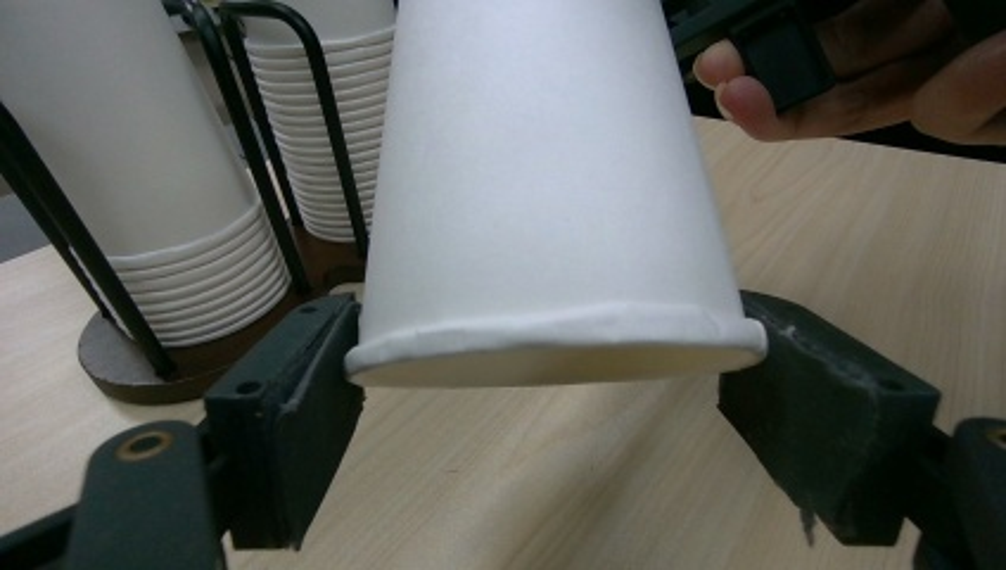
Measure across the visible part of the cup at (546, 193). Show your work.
Actual size ≈ 5.2 cm
Endpoints: (376, 193), (710, 193)
Size in the image = 710 − 376 = 334 px
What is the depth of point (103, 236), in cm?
18.5
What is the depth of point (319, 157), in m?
0.249
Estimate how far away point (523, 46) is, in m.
0.075
